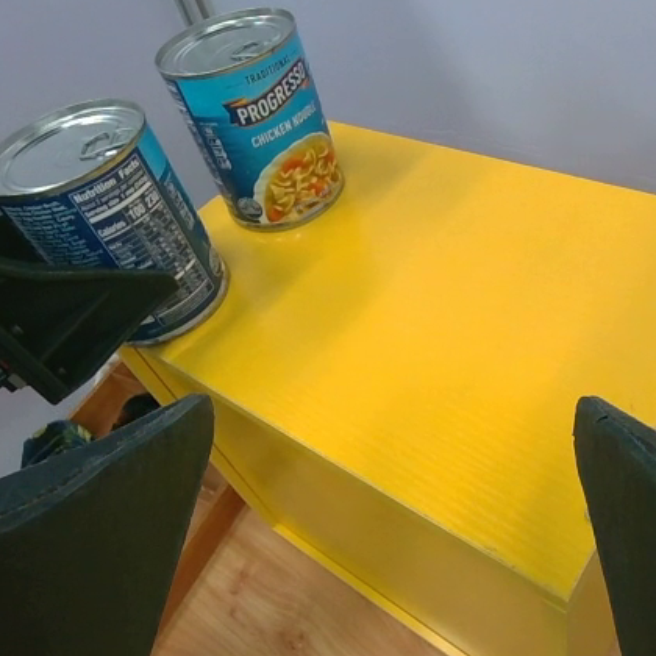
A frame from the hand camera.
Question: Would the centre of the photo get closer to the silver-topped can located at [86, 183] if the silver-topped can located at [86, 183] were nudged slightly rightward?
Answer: yes

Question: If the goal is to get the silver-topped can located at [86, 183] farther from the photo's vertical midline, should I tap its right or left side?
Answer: right

